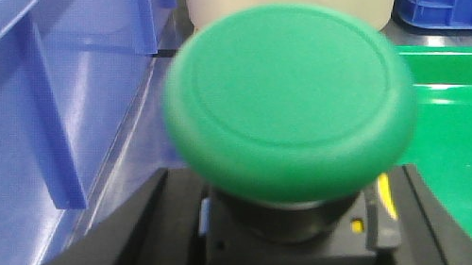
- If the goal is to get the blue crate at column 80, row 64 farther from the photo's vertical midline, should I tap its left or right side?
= right
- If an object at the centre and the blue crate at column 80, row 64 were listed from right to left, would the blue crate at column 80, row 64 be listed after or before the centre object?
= after
